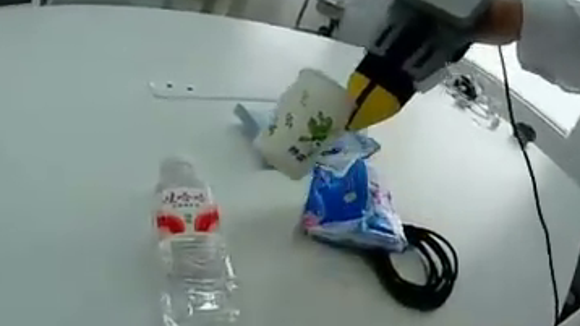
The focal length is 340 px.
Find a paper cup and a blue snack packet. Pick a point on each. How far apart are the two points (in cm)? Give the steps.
Paper cup: at (313, 109), depth ~ 26.9 cm
Blue snack packet: at (342, 187), depth ~ 41.6 cm
Gap across the image ~ 7.0 cm
Depth gap = 41.6 - 26.9 = 14.7 cm
Straight-line distance = sqrt(gap across the image**2 + depth gap**2) = sqrt(7.0**2 + 14.7**2) = 16.3 cm
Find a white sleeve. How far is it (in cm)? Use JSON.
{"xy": [575, 39], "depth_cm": 20.9}
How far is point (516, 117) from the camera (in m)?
2.02
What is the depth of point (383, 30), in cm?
27.0
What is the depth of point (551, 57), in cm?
23.7
